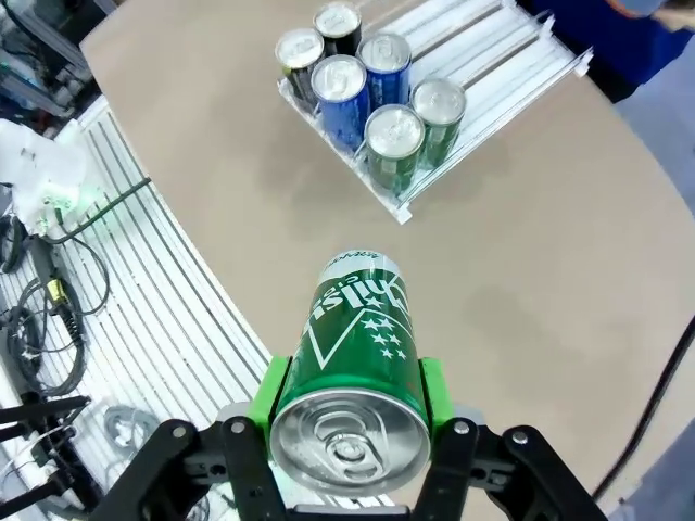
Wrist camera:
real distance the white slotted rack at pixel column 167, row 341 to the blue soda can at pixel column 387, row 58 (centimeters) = 55.4
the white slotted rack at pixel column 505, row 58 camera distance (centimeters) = 45.9
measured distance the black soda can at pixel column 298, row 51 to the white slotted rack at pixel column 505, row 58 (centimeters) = 29.7
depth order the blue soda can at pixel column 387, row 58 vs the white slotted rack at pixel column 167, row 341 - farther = white slotted rack
